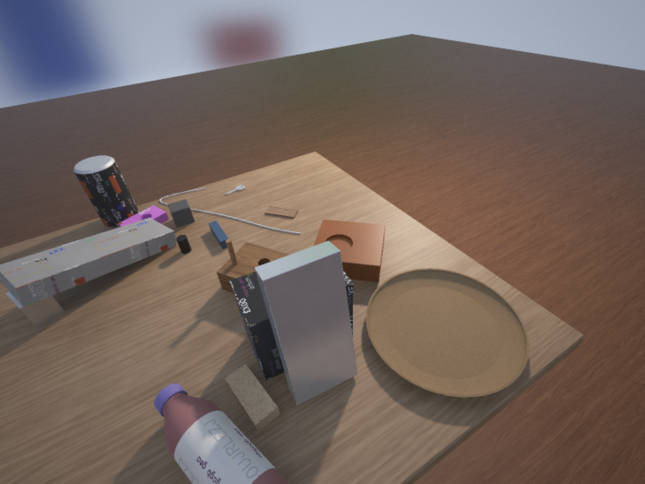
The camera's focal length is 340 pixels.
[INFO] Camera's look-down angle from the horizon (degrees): 39
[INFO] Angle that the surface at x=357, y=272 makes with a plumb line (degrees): 0
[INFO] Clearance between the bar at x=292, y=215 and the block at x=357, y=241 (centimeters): 7.8
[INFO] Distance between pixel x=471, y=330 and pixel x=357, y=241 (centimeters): 20.1
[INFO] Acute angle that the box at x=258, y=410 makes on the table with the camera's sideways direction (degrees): 50
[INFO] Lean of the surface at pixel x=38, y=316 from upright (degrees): 0
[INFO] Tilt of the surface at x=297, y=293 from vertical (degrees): 12
